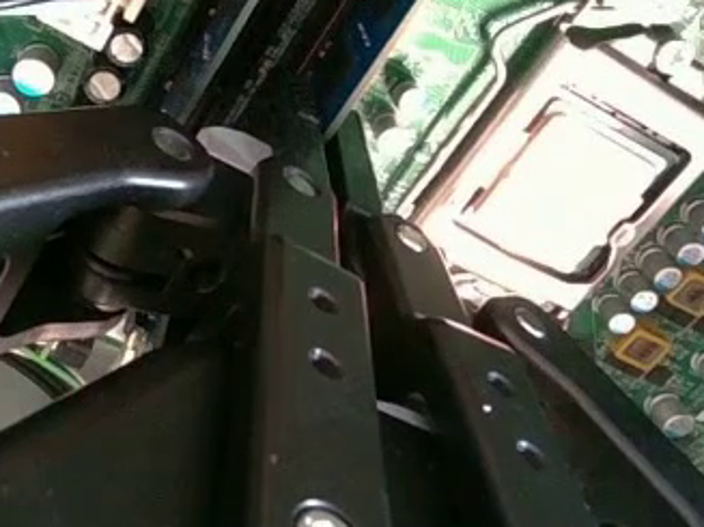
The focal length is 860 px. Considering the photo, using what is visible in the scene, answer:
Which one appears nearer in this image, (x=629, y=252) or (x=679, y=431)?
(x=629, y=252)

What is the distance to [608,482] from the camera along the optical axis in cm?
11.0

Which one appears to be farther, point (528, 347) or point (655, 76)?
point (655, 76)

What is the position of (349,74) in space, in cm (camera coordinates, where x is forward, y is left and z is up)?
(14.8, 0.0, 3.3)

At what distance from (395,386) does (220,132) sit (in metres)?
0.049

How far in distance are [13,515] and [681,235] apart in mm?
166

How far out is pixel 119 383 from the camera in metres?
0.082

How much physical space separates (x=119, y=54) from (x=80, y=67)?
0.037 ft

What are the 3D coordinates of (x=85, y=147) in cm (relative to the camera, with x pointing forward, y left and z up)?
(10.1, 3.3, 1.4)

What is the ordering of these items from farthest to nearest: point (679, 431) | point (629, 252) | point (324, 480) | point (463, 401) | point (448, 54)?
point (679, 431)
point (629, 252)
point (448, 54)
point (463, 401)
point (324, 480)

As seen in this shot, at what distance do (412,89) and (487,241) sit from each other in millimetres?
41

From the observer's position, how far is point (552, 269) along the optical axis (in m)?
0.197

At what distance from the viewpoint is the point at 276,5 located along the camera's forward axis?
151 millimetres

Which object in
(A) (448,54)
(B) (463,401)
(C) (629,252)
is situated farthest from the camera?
(C) (629,252)

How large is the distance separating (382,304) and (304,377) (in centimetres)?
3.5

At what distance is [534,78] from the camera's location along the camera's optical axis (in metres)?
0.170

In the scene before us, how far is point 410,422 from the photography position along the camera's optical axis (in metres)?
0.099

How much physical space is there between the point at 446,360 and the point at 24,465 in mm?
51

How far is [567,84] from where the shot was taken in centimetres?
17.2

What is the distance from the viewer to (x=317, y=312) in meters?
0.096

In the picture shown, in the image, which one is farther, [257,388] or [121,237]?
[121,237]

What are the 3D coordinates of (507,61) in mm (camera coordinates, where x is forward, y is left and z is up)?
(170, -30, 40)

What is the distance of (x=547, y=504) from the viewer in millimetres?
87
